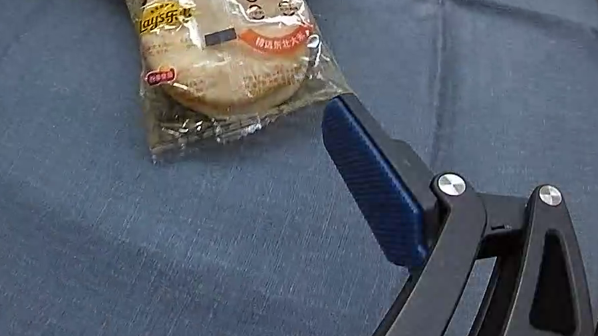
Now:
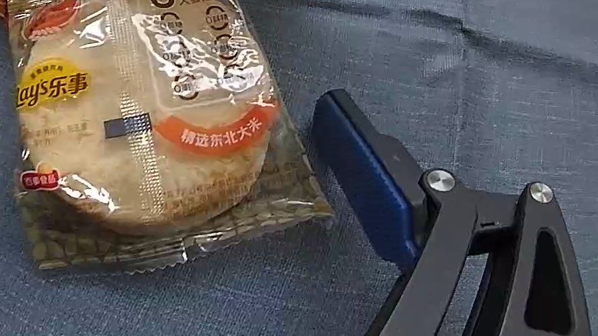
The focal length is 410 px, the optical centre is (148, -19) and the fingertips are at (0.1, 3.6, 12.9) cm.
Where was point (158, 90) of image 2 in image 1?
[239, 15]
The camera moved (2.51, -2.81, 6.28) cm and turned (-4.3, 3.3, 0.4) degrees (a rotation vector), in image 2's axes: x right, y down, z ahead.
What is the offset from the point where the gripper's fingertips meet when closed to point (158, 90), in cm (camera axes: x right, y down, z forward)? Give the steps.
Match in image 1: (239, 15)
Lens distortion: small
Without the rotation = (239, 15) rotated by (4.3, -3.3, -0.4) degrees = (214, -17)
Parallax in y = -17 - 90 = -107 px
Pixels from centre = -17 - (-19) = 2 px
Depth = (focal length × move down - pixels from centre × move ahead) / parallax = (410 × (-2.81) - 2 × 6.28) / (-107) = (-1152.1 - 12.56) / (-107) = -1164.66 / (-107) = 10.9 cm
Right of the camera = (x - centre x) × depth / focal length = (158 - 148) × 10.9 / 410 = 0.3 cm
Down from the camera = (y - centre y) × depth / focal length = (90 - (-19)) × 10.9 / 410 = 2.9 cm
From the fingertips = (right, down, depth) - fingertips = (0.3, 2.9, 10.9) - (0.1, 3.6, 12.9) = (0.2, -0.7, -2.0) cm
If I closed now, would that point be between the fingertips? maybe
